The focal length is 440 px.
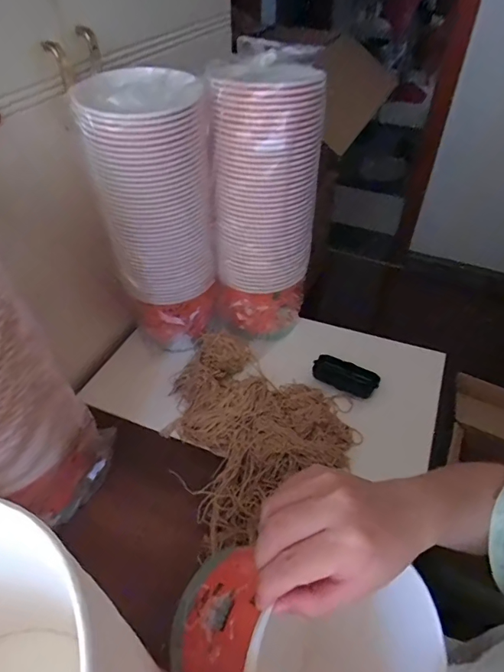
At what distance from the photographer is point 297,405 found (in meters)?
0.68

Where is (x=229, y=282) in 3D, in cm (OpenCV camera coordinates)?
(-3.7, -9.0, 73.3)

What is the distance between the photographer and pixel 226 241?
0.69 m

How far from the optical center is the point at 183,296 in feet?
2.32

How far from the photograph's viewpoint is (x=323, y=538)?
9.22 inches

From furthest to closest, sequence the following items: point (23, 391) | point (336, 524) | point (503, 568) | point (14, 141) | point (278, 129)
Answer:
point (14, 141) > point (278, 129) > point (23, 391) > point (503, 568) > point (336, 524)

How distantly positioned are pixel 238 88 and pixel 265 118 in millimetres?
49

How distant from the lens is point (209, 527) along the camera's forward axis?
1.847 feet

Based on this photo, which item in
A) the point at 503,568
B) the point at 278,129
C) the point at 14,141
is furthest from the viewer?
the point at 14,141

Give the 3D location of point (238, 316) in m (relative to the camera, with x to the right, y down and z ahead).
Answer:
(-0.023, -0.035, 0.777)

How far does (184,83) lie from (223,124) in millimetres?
69

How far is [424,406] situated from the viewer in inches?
32.97

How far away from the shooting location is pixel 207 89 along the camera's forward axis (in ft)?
1.81

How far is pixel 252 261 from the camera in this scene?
70.2 cm

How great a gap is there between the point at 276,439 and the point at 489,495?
0.29 m

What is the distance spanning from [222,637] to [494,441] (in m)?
0.62

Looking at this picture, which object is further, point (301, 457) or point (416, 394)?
point (416, 394)

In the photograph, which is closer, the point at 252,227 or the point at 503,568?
the point at 503,568

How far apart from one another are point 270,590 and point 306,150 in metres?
0.55

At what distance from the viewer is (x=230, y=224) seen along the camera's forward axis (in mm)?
669

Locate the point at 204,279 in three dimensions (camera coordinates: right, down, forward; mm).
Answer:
(-77, -92, 705)

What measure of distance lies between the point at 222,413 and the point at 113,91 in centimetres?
46.5

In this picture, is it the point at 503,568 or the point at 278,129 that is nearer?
the point at 503,568
